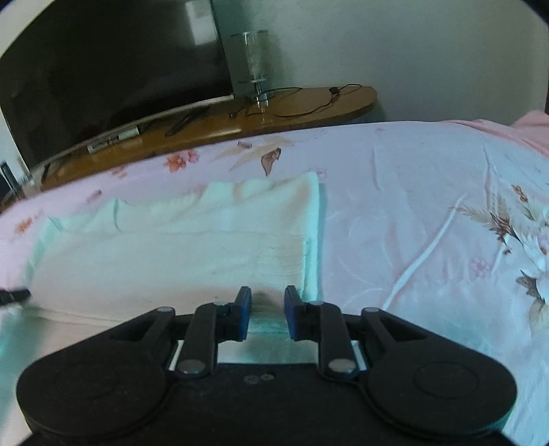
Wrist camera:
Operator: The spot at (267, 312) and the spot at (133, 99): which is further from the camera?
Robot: The spot at (133, 99)
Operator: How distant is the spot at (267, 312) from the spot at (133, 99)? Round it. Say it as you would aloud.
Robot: Ninety-five centimetres
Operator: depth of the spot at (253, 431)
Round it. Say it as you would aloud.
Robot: Four centimetres
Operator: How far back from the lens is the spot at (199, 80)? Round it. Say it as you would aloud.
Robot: Seventy-two centimetres
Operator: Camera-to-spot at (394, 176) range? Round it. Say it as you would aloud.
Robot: Twenty-eight centimetres
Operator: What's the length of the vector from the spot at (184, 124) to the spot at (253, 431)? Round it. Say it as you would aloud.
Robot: Ninety-one centimetres
